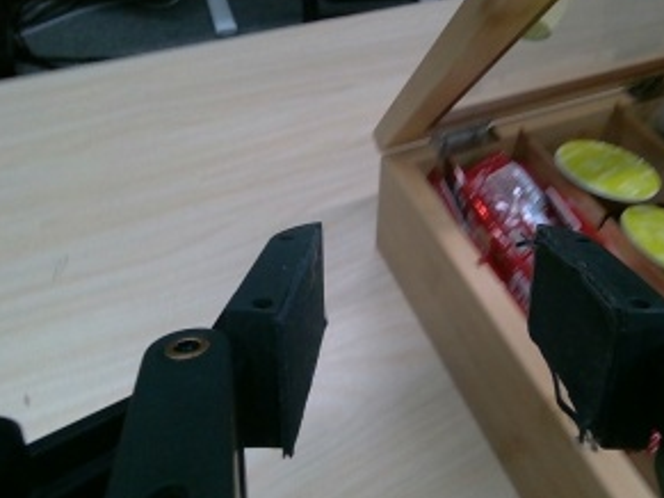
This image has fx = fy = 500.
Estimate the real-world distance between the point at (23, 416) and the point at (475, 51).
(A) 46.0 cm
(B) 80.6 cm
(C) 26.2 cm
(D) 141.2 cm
(C) 26.2 cm
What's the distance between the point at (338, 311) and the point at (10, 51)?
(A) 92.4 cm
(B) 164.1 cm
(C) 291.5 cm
(B) 164.1 cm
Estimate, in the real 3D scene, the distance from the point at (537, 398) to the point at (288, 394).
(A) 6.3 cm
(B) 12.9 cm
(B) 12.9 cm
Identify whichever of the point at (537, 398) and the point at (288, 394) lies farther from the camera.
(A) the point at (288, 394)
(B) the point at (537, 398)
(B) the point at (537, 398)
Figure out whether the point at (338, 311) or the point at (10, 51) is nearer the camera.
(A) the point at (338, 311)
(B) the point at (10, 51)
(A) the point at (338, 311)
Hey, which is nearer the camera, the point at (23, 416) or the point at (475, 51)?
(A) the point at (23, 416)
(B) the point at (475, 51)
(B) the point at (475, 51)
